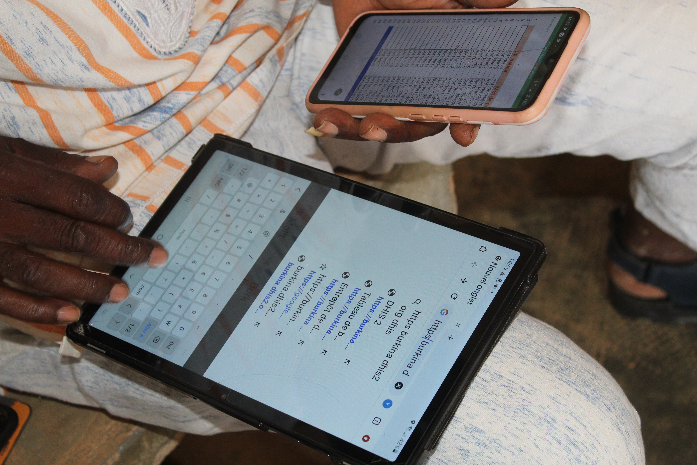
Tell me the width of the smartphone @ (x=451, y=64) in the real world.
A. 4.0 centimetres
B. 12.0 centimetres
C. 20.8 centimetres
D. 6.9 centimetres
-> D.
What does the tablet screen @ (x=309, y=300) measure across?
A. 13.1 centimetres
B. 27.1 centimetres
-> A.
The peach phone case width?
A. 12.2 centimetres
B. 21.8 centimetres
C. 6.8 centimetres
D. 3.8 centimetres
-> C.
